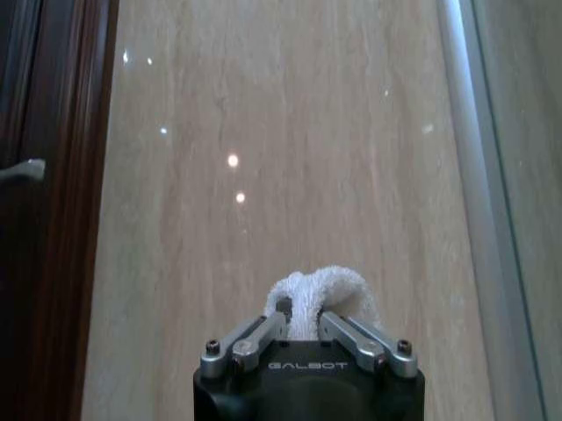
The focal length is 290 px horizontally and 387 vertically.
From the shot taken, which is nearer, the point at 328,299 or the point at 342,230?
the point at 328,299

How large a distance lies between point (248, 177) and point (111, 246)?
17.6 cm

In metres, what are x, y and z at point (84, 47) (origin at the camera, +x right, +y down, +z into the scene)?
(-0.257, -0.163, 0.370)

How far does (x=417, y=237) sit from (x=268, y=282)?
0.193 meters

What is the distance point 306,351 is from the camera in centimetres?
14.1

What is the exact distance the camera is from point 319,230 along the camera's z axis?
357 mm

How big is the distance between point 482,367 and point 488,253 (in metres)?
0.098

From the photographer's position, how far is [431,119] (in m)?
0.397

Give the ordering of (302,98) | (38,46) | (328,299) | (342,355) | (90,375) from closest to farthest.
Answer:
(342,355), (328,299), (90,375), (302,98), (38,46)

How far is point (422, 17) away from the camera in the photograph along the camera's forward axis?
1.426 ft

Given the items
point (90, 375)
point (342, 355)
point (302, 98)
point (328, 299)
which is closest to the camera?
point (342, 355)

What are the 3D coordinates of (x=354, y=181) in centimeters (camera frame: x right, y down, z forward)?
(9.3, -3.2, 37.3)

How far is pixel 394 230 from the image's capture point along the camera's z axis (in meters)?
0.362

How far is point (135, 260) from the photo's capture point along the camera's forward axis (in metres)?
0.338

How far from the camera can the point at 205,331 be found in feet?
1.067

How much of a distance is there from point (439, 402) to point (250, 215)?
0.272m

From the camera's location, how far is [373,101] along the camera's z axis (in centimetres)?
40.0

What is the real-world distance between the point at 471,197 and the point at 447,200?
27 millimetres

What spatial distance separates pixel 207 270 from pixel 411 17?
1.335 feet

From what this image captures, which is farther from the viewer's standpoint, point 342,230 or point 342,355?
point 342,230

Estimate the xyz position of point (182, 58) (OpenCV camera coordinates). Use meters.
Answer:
(-0.140, -0.164, 0.399)

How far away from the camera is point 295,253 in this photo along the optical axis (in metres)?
0.349
